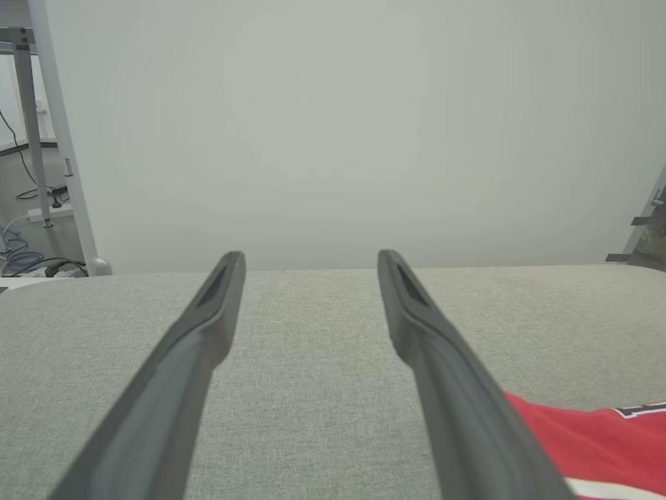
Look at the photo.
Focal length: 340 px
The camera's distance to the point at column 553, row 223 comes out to 0.766 m.
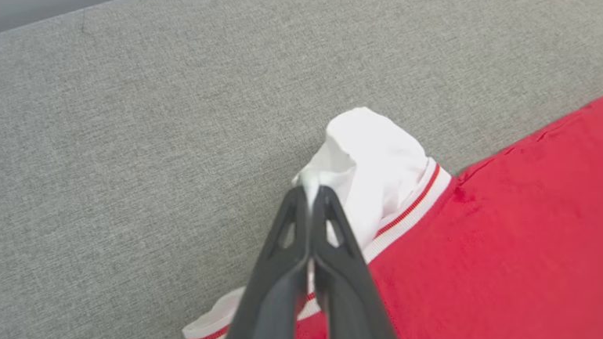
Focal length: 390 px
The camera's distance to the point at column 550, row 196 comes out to 0.240 m.
